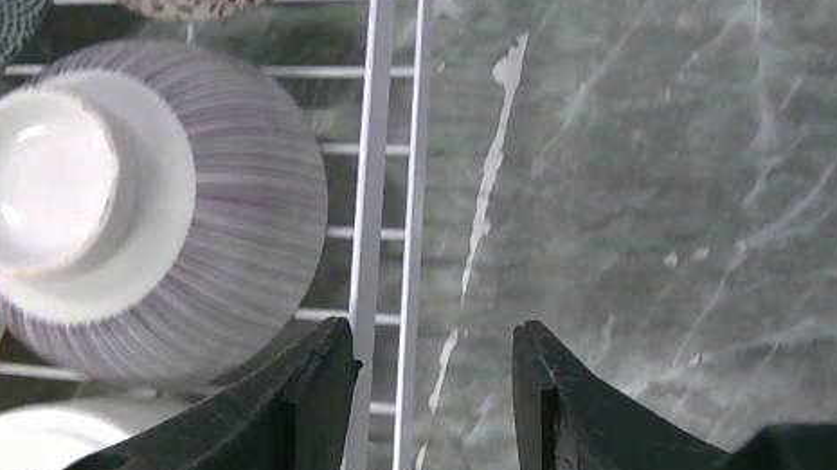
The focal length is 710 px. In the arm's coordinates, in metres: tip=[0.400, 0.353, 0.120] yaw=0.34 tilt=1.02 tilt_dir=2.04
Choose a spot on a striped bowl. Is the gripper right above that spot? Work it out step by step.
Striped bowl: at (139, 197)
Spot straight below the gripper: (512, 332)
Gap right in the picture: about -0.083 m
Gap up in the picture: about 0.033 m
Picture right, in the arm's axes = (cos(yaw), sin(yaw)) = (cos(0.34), sin(0.34)) = (0.943, 0.333)
Picture up, in the arm's axes = (-sin(yaw), cos(yaw)) = (-0.333, 0.943)
Move = gap right * picture right + gap up * picture up = -0.083 * (0.943, 0.333) + 0.033 * (-0.333, 0.943) = (-0.089, 0.003) m
Target = tip + move = (0.400, 0.353) + (-0.089, 0.003) = (0.311, 0.356) m
Length of the move = sqrt((-0.089)^2 + 0.003^2) = 0.089 m
Lined up (within 0.02 m)? 0.089 >= 0.02, so no
